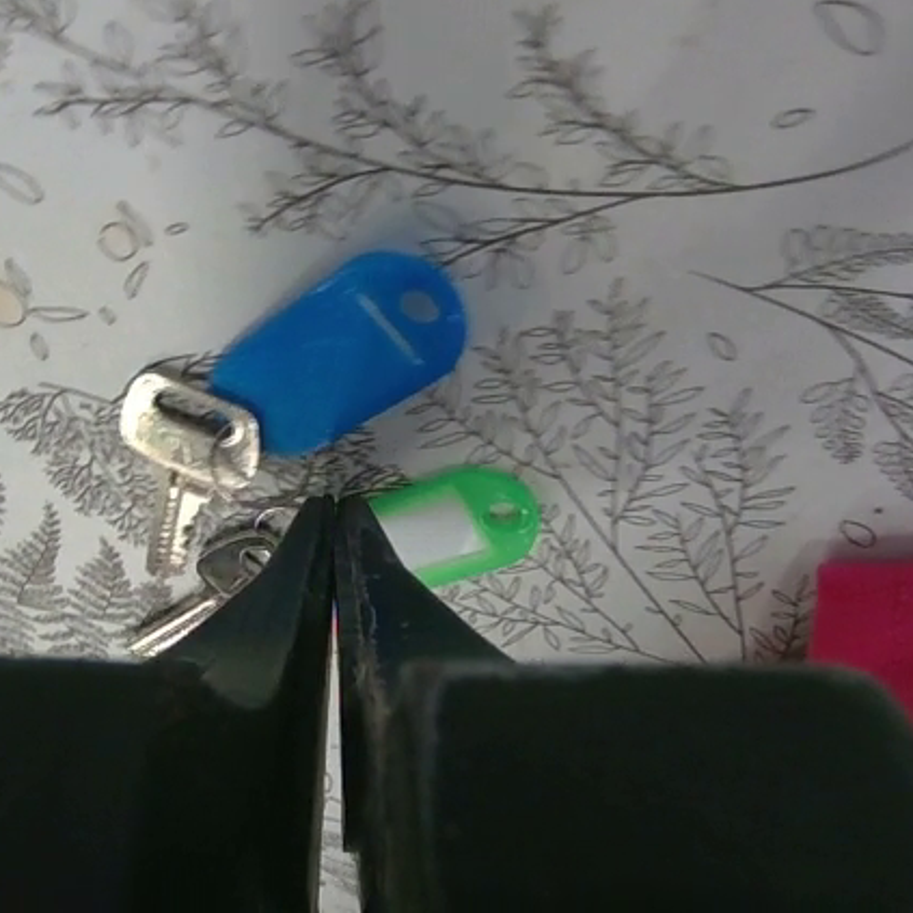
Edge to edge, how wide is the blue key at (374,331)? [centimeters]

2.2 cm

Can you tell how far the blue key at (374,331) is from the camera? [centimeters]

12.3 cm

